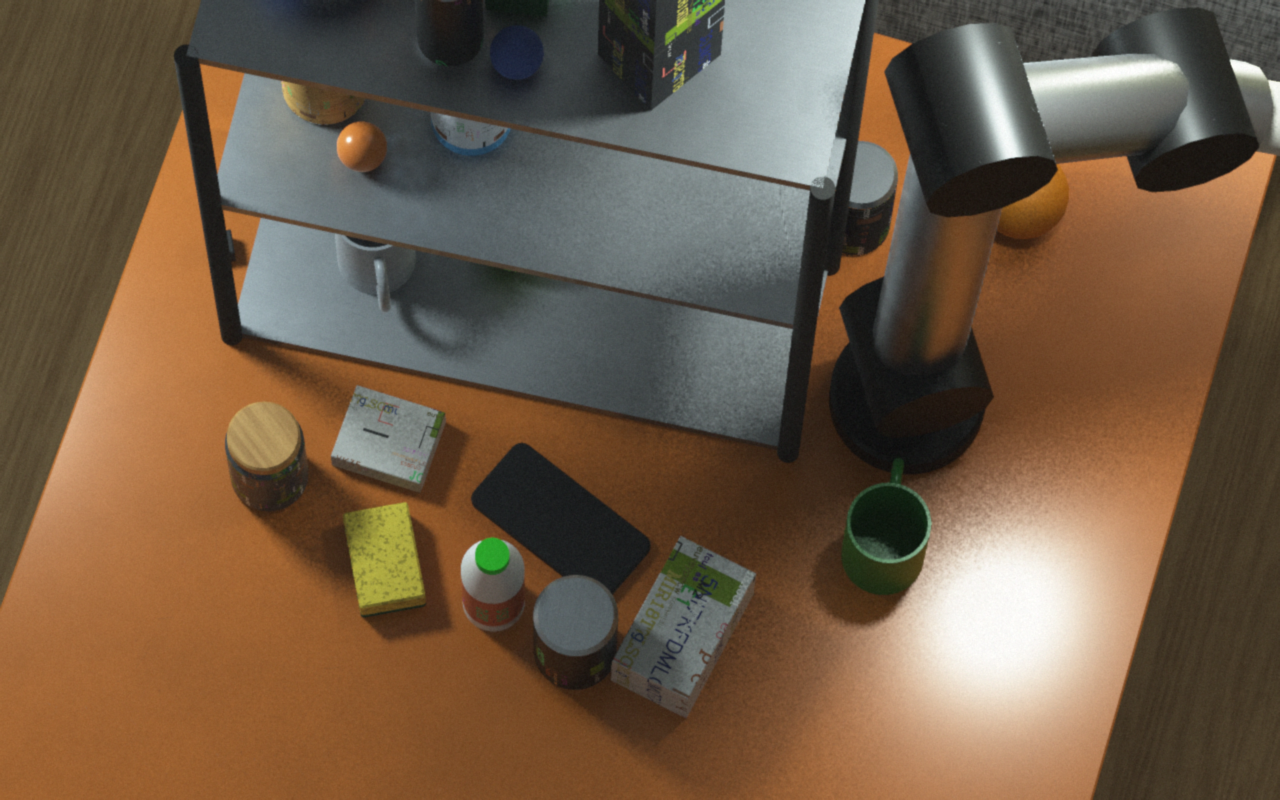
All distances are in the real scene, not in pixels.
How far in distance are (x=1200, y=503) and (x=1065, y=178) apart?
1005 mm

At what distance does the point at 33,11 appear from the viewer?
228.59 inches

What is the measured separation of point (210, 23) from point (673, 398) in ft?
2.406

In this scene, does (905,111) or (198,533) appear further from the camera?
(198,533)

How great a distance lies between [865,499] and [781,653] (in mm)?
158

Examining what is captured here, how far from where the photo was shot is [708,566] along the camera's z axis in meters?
4.564

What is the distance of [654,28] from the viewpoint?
3.943 meters

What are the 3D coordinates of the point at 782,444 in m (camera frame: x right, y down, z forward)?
(0.127, 0.040, 4.623)

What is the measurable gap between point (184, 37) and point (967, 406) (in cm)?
153.6

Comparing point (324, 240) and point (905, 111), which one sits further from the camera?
point (324, 240)

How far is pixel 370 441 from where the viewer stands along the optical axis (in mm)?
4635

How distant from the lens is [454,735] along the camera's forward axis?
4570mm

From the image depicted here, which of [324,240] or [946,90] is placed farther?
[324,240]

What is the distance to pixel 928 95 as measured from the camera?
403.8 centimetres

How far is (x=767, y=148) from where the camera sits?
4.083 m

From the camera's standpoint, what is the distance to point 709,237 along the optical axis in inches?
172.84

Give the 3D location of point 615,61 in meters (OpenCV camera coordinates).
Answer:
(-0.019, -0.267, 4.082)
